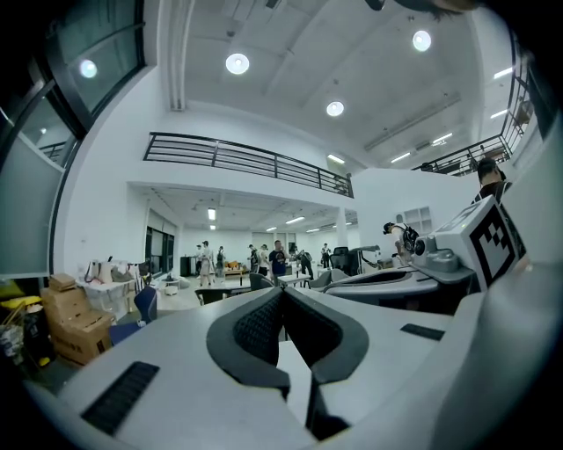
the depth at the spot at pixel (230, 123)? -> 3.15 m.
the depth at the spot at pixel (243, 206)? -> 4.19 m.
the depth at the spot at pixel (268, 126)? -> 3.80 m.
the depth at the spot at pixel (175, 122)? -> 2.41 m.
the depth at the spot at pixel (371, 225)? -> 3.92 m.
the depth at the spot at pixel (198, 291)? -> 1.54 m.
